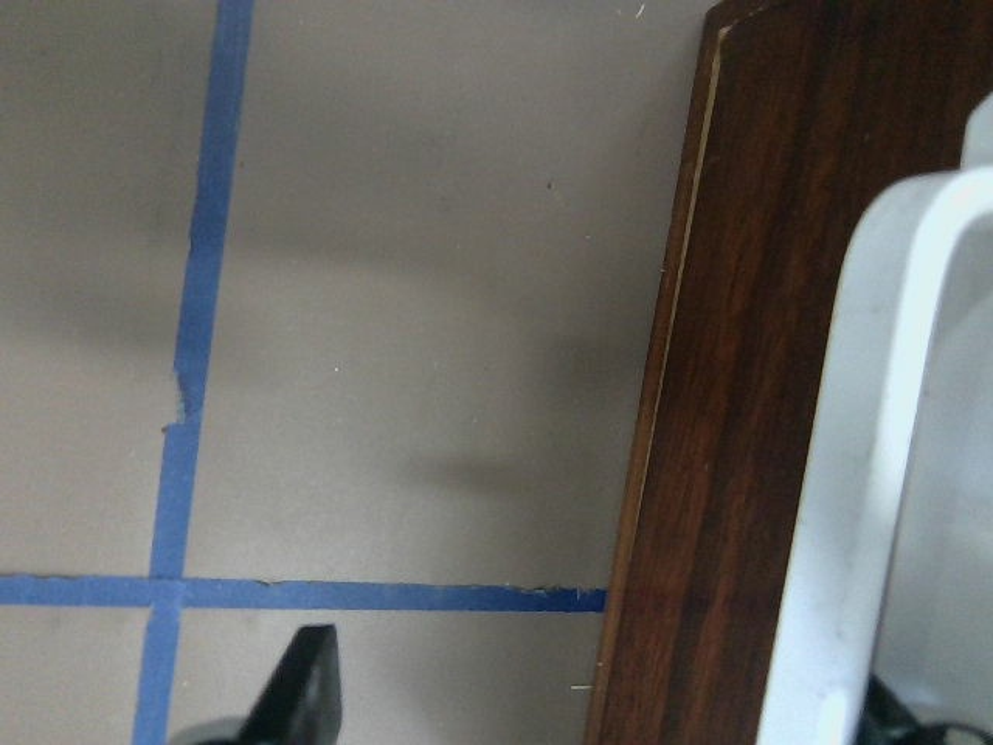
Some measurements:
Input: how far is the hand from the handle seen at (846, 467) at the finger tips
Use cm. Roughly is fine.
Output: I estimate 8 cm.
